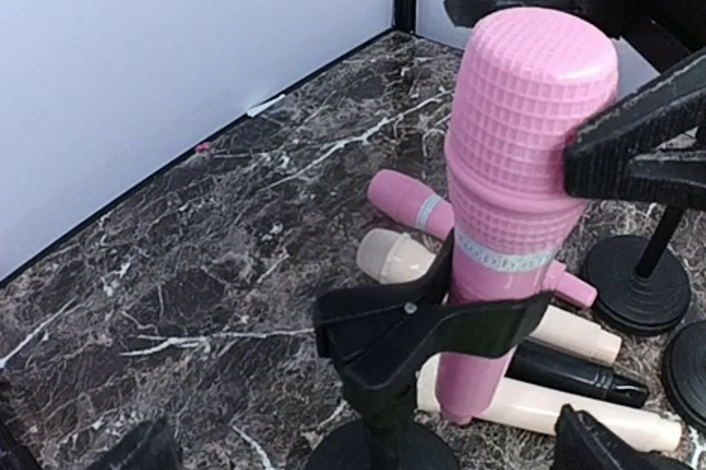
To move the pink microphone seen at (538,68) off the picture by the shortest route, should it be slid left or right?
Right.

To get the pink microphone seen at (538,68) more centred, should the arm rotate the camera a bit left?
No.

